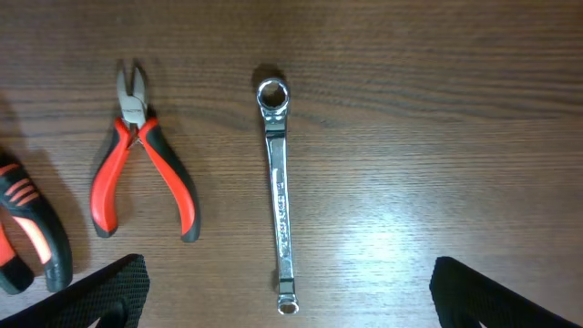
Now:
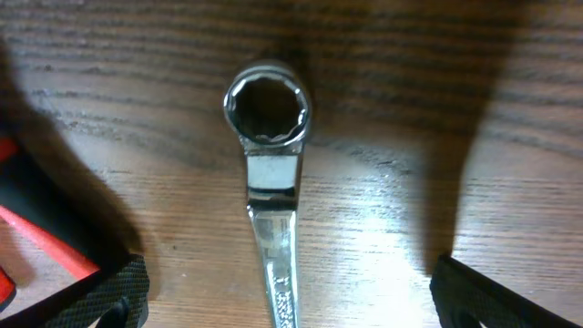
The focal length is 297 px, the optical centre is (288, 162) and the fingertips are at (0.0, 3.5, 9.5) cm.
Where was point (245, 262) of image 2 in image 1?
[258, 189]
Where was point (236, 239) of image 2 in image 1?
[255, 172]
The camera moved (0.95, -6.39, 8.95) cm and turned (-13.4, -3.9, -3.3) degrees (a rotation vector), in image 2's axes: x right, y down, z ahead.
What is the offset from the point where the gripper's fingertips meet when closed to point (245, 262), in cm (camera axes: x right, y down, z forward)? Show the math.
Match in image 1: (258, 189)
Lens distortion: small
Without the rotation = (258, 189) rotated by (13.4, 3.9, 3.3) degrees = (279, 118)
Parallax in y = 118 - 262 = -144 px
Pixels from centre = 118 - 162 = -44 px
Depth = (focal length * move down - pixels from centre * move ahead) / parallax = (297 * (-6.39) - (-44) * 8.95) / (-144) = (-1897.83 - (-393.8)) / (-144) = -1504.03 / (-144) = 10.4 cm
Right of the camera = (x - centre x) * depth / focal length = (245 - 288) * 10.4 / 297 = -1.5 cm
Down from the camera = (y - centre y) * depth / focal length = (262 - 162) * 10.4 / 297 = 3.5 cm
From the fingertips = (right, down, depth) - fingertips = (-1.5, 3.5, 10.4) - (0.0, 3.5, 9.5) = (-1.5, 0.0, 0.9) cm
If I closed now, would that point be between the fingertips? maybe
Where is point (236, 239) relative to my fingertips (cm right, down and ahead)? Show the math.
Match in image 1: (255, 172)
Lens distortion: small
Without the rotation = (255, 172) rotated by (13.4, 3.9, 3.3) degrees = (276, 100)
Parallax in y = 100 - 239 = -139 px
Pixels from centre = 100 - 162 = -62 px
Depth = (focal length * move down - pixels from centre * move ahead) / parallax = (297 * (-6.39) - (-62) * 8.95) / (-139) = (-1897.83 - (-554.9)) / (-139) = -1342.93 / (-139) = 9.7 cm
Right of the camera = (x - centre x) * depth / focal length = (236 - 288) * 9.7 / 297 = -1.7 cm
Down from the camera = (y - centre y) * depth / focal length = (239 - 162) * 9.7 / 297 = 2.5 cm
From the fingertips = (right, down, depth) - fingertips = (-1.7, 2.5, 9.7) - (0.0, 3.5, 9.5) = (-1.7, -1.0, 0.2) cm
If I closed now, would that point be between the fingertips? maybe
